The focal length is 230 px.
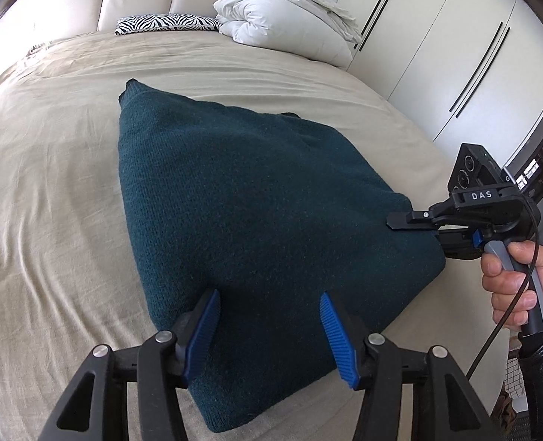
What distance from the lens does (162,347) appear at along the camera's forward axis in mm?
63

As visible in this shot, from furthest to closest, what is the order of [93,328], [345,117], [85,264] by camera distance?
[345,117] > [85,264] > [93,328]

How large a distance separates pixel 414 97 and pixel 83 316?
197.1 centimetres

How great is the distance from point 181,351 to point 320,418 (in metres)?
0.112

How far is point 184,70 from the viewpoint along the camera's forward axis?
15.05 inches

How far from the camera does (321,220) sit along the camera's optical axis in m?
0.166

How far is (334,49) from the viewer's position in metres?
0.880

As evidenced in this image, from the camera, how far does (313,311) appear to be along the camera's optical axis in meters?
0.133

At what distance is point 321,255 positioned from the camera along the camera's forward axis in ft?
0.500

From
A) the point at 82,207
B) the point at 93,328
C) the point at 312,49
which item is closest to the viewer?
the point at 93,328

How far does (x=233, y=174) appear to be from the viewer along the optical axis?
0.486 ft

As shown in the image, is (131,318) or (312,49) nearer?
(131,318)

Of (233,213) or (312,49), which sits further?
(312,49)

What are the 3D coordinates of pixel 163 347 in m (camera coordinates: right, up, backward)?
(-0.037, -0.043, -0.063)

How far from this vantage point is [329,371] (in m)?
0.120

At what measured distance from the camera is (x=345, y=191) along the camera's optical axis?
211 mm

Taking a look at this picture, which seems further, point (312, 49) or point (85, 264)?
point (312, 49)

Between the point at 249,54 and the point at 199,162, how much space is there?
0.727 meters

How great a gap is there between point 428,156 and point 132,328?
72.7cm

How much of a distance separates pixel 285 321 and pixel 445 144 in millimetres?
1769

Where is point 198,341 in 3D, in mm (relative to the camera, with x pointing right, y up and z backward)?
(-28, -45, -74)

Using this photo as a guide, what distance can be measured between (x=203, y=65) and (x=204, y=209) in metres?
0.475

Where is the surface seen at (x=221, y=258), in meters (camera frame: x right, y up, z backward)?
(-0.028, -0.021, -0.122)
